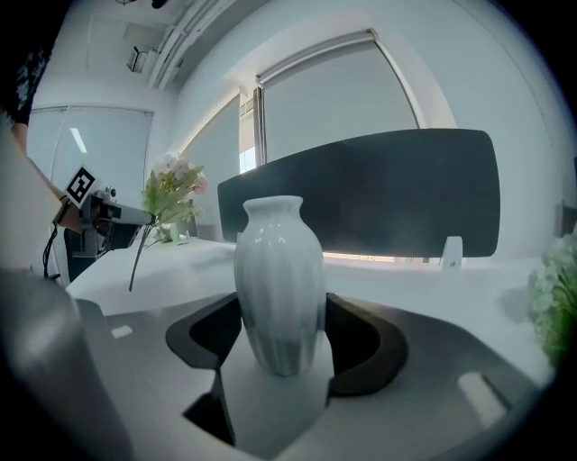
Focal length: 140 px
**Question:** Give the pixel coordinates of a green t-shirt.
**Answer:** No green t-shirt in this image.

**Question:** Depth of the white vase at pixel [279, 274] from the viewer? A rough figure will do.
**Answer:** Around 59 mm.

